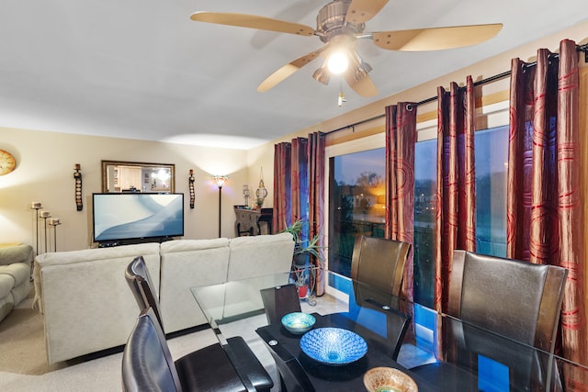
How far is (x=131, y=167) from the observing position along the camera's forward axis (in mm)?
4883

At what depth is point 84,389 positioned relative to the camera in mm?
1896

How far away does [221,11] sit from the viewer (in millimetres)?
1551

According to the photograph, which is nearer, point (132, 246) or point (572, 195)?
point (572, 195)

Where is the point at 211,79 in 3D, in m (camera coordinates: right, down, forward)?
(-0.72, -1.02, 2.41)

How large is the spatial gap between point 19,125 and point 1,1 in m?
3.47

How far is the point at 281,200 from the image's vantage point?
14.7 ft

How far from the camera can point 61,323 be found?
2.06m

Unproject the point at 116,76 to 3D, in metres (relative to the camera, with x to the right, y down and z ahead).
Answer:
(-1.51, -1.01, 2.34)

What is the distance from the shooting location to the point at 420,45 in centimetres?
136

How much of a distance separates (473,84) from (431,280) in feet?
5.70

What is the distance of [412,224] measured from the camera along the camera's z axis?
8.19 ft

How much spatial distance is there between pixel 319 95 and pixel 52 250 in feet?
15.6

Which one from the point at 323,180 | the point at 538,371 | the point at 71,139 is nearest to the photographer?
the point at 538,371

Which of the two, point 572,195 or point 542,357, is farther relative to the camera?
point 572,195

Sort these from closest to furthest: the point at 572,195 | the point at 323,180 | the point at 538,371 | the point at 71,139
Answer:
the point at 538,371
the point at 572,195
the point at 323,180
the point at 71,139

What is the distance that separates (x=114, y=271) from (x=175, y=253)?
454 mm

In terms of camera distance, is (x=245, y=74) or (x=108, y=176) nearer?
(x=245, y=74)

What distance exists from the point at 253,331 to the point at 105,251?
140cm

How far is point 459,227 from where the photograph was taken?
2098mm

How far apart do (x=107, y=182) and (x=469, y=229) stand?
17.2 feet

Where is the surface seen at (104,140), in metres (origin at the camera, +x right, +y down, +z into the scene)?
(-3.22, -0.95, 4.68)

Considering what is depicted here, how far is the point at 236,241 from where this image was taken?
2.67 metres
